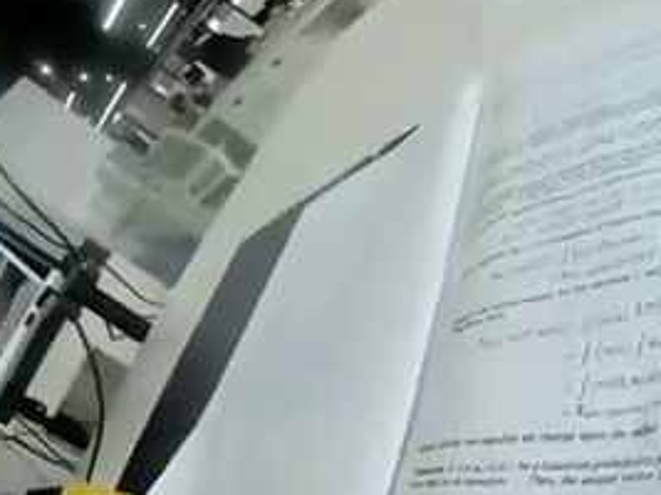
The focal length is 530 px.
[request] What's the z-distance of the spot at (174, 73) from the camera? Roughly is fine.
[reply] Its depth is about 471 cm.
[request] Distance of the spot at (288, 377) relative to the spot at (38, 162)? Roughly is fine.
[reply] approx 455 cm
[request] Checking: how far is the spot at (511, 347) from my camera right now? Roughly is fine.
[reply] 15 cm from the camera.
